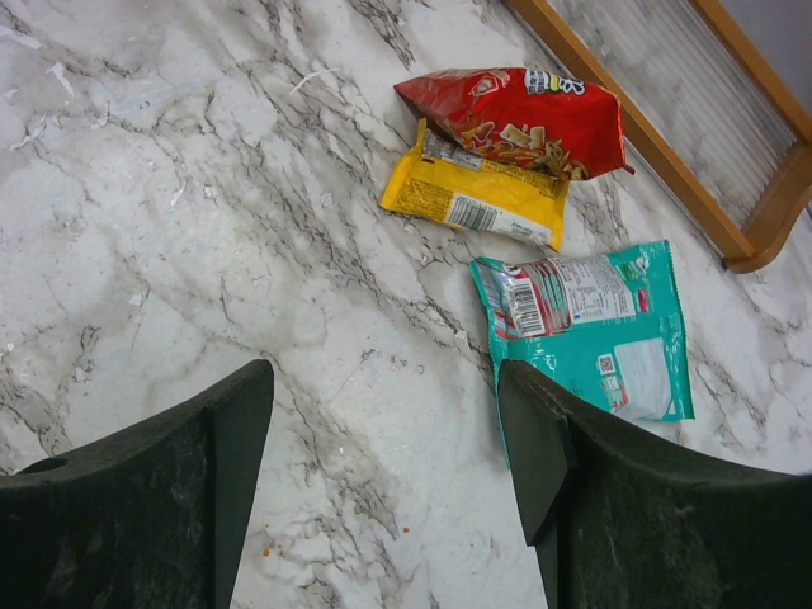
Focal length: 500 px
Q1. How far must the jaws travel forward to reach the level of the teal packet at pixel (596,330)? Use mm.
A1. about 112 mm

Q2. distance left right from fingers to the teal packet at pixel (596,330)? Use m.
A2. right 0.132 m

